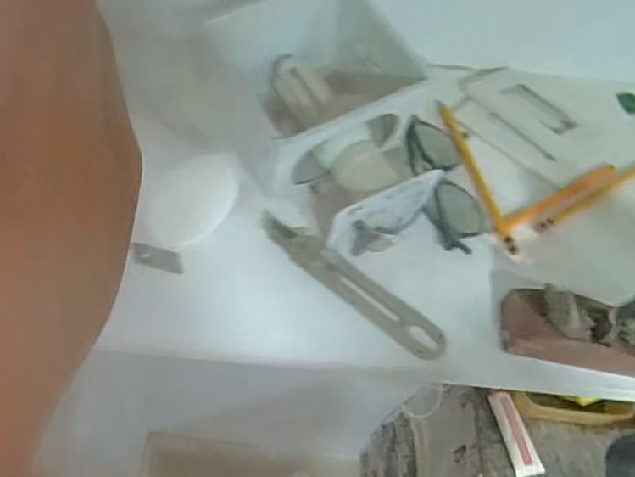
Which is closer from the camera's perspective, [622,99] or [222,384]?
[622,99]

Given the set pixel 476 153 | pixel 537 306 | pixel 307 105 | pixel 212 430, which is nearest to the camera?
pixel 537 306

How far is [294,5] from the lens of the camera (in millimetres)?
540

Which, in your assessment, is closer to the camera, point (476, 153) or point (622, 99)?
point (476, 153)

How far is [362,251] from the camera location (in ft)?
1.634

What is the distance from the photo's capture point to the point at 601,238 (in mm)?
555

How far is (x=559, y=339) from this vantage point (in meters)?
0.450

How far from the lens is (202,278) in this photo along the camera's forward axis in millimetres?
465

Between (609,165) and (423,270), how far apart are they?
0.214 m

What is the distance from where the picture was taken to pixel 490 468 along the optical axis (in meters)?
1.080

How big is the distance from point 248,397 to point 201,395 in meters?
0.161

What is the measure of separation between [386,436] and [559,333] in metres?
1.346

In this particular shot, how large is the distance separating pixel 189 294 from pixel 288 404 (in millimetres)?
1598

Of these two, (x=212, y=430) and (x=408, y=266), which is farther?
(x=212, y=430)

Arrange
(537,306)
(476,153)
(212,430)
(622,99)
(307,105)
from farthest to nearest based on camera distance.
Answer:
(212,430), (622,99), (476,153), (307,105), (537,306)

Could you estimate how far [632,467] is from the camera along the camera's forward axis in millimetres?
1393

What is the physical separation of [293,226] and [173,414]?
1569 millimetres

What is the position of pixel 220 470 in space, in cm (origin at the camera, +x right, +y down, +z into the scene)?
(-32.5, 77.7, 190.7)

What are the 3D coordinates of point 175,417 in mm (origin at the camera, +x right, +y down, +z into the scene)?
(-472, 592, 1884)

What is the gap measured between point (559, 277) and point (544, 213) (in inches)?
2.18

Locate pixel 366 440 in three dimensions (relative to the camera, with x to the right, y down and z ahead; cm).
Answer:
(15.2, 65.5, 192.9)

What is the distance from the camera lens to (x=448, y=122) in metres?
0.591

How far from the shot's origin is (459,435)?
48.15 inches
